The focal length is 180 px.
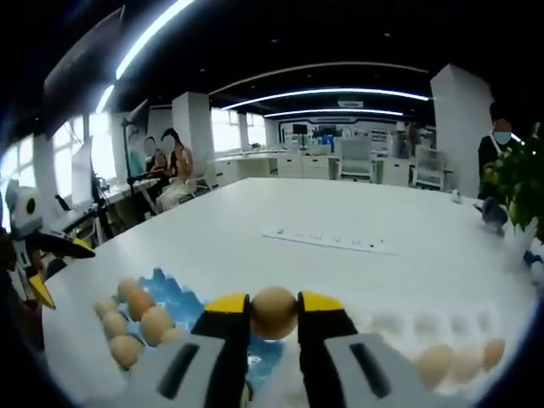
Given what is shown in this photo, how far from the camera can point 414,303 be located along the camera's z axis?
0.166 meters

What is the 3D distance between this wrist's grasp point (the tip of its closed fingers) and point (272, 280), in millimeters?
144

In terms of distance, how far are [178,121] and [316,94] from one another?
420.4cm

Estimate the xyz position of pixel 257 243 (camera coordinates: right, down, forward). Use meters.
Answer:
(-0.036, 0.070, 0.369)

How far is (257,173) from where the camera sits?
11.234 feet

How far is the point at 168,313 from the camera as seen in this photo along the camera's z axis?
0.141 m

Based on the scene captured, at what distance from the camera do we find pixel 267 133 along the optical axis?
6.010m

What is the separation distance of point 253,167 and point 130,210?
2319 mm

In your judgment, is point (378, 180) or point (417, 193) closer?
point (417, 193)

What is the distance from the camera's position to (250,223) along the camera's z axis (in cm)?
46.2

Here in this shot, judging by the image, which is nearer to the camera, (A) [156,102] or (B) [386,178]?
(B) [386,178]

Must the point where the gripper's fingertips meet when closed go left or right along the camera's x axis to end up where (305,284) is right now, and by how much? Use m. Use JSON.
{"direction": "right", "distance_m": 0.035}

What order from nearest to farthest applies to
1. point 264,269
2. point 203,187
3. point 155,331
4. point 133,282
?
point 155,331 < point 133,282 < point 264,269 < point 203,187

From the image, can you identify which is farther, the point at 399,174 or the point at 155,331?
the point at 399,174

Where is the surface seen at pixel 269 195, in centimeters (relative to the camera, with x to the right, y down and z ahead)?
(-1.8, -6.0, 70.7)

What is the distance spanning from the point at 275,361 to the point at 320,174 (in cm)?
248.1

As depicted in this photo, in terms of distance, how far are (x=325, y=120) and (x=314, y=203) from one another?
6.346m

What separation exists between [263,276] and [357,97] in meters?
6.365

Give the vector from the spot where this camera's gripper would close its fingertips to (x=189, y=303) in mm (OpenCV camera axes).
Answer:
(-120, 63, 58)

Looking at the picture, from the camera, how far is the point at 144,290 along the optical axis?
0.555ft

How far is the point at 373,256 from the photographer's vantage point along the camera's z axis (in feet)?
0.940

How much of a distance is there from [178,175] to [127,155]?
2.494ft

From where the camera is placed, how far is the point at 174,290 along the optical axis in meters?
0.207

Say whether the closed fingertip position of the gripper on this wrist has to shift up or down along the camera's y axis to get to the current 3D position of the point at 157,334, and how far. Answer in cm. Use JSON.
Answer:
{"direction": "down", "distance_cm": 6.5}

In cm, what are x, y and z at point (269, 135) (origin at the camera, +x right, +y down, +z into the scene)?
(-16.3, -270.3, 606.0)

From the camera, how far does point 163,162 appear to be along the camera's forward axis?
2047 mm

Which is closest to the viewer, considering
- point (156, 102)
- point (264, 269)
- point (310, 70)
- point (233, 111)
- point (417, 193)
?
point (264, 269)
